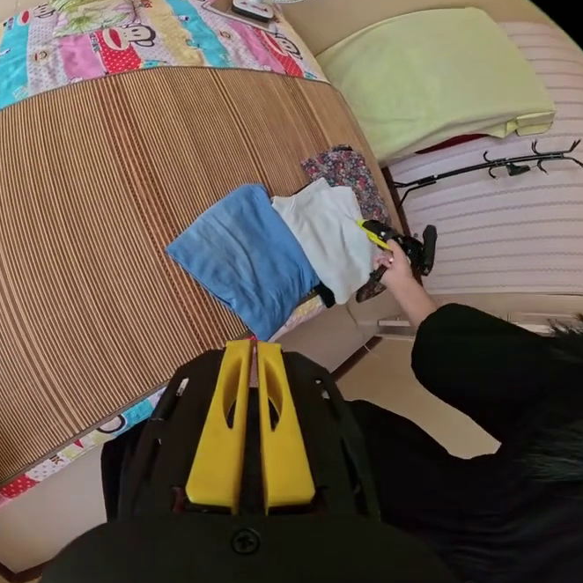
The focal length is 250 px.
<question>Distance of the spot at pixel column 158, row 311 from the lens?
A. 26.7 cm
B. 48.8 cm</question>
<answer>B</answer>
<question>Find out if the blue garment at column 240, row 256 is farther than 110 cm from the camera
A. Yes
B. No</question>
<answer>B</answer>
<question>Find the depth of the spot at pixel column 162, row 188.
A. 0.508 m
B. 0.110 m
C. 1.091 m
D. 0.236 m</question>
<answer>A</answer>
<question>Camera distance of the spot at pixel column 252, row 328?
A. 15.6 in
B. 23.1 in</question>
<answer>B</answer>
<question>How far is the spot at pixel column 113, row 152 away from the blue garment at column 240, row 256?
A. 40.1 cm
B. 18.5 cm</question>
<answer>A</answer>
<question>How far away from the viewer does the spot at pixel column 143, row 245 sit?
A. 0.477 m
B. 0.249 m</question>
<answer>A</answer>
